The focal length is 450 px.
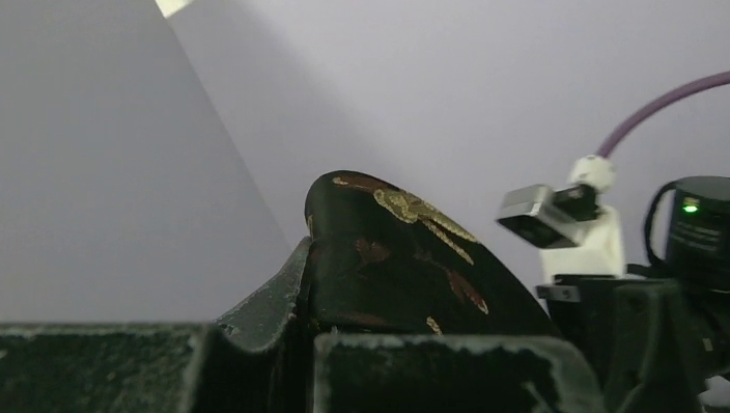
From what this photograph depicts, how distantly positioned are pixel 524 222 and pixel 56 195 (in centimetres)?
58.8

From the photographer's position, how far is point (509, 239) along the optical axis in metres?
0.73

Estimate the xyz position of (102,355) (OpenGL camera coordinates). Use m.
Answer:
(-0.019, -0.011, -0.032)

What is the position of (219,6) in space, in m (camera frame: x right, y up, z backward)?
(-0.255, 0.350, -0.759)

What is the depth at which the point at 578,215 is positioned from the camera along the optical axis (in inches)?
10.68

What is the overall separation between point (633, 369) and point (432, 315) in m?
0.17

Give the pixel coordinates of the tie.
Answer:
[402, 264]

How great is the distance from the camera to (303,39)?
2.376 feet

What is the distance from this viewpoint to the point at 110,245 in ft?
2.07

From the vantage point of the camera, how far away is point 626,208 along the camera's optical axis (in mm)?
640

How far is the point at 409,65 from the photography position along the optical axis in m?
0.67

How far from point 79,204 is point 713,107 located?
81.7 centimetres

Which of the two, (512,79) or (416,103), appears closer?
(512,79)

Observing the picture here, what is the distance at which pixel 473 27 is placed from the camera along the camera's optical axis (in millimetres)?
615

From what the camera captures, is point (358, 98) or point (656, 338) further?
point (358, 98)

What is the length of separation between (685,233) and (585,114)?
14.72 inches

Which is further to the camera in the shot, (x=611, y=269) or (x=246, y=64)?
(x=246, y=64)

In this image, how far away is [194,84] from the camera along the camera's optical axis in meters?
0.80
